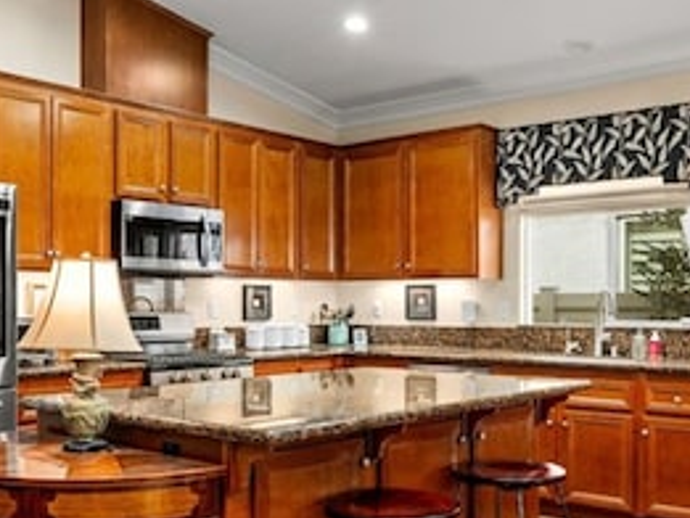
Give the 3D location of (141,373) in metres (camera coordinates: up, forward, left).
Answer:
(-0.68, 5.00, 1.19)

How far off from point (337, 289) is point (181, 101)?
6.79 ft

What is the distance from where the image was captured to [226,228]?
6093mm

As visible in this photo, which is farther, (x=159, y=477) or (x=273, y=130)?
(x=273, y=130)

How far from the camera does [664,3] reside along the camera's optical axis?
4858mm

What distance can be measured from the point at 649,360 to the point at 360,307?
2.62 metres

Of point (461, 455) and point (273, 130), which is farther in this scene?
point (273, 130)

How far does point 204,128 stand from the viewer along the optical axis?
5.96 meters

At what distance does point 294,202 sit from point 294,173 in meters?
0.22

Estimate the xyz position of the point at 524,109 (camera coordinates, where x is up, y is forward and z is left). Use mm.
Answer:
(1049, 6153, -1276)

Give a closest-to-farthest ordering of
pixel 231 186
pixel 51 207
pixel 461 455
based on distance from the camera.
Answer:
pixel 461 455, pixel 51 207, pixel 231 186

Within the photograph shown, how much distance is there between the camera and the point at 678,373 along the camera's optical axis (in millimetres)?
4616

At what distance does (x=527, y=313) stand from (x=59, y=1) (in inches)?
148

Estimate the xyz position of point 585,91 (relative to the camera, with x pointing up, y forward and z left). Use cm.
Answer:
(112, 584, -162)

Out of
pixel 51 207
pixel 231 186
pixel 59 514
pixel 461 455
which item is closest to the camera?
pixel 59 514

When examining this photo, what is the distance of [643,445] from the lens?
4704 millimetres

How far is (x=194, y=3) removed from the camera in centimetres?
572

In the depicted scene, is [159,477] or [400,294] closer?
[159,477]

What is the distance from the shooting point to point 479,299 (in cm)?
635

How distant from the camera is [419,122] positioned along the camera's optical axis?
678 cm

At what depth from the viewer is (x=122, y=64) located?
5.59 metres

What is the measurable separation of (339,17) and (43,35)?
6.07 feet

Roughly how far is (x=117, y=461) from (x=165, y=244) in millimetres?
3266
